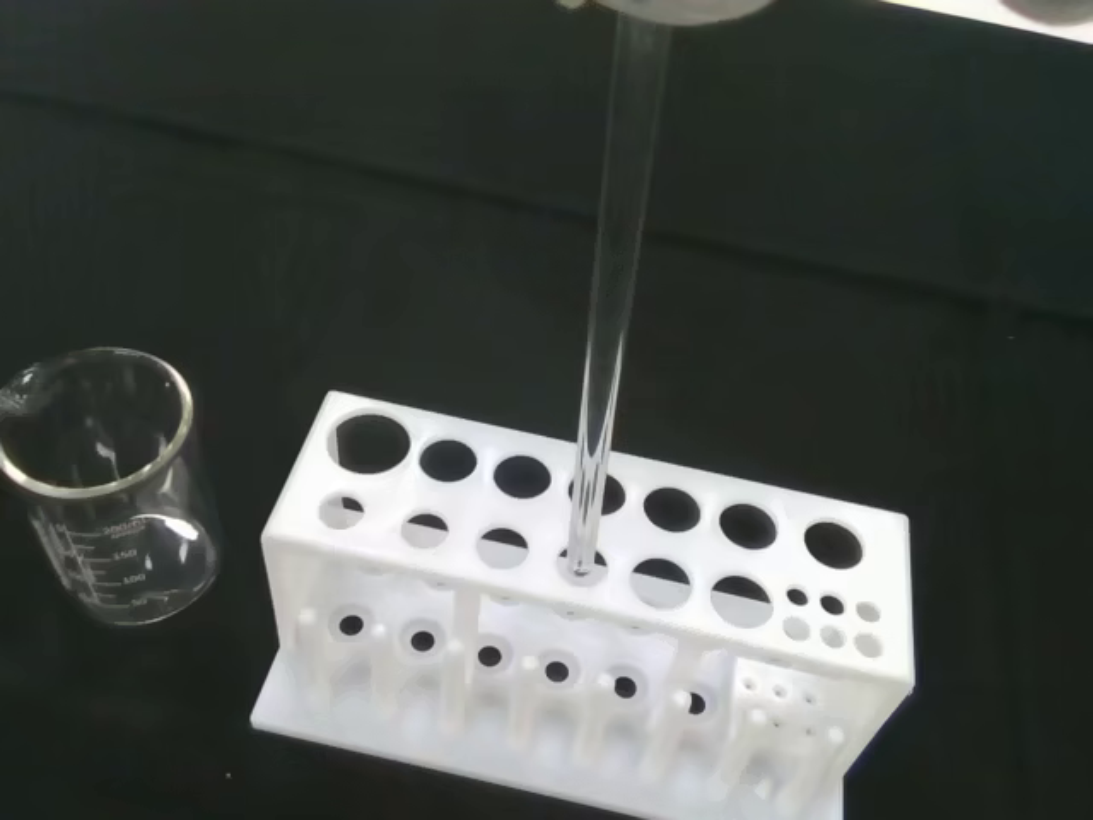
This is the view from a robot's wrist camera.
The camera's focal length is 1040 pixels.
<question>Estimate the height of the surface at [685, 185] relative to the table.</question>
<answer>approximately 0 mm</answer>
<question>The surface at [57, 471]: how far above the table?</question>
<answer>approximately 56 mm</answer>
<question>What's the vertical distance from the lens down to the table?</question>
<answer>approximately 403 mm</answer>
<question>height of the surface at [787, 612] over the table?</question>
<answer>approximately 86 mm</answer>
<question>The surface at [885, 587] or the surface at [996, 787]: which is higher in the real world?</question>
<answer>the surface at [885, 587]</answer>
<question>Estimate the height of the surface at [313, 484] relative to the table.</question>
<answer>approximately 88 mm</answer>
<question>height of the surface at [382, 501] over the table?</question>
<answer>approximately 89 mm</answer>
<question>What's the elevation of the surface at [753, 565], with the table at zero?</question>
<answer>approximately 87 mm</answer>
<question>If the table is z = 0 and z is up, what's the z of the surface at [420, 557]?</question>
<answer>approximately 90 mm</answer>
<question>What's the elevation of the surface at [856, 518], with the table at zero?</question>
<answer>approximately 85 mm</answer>
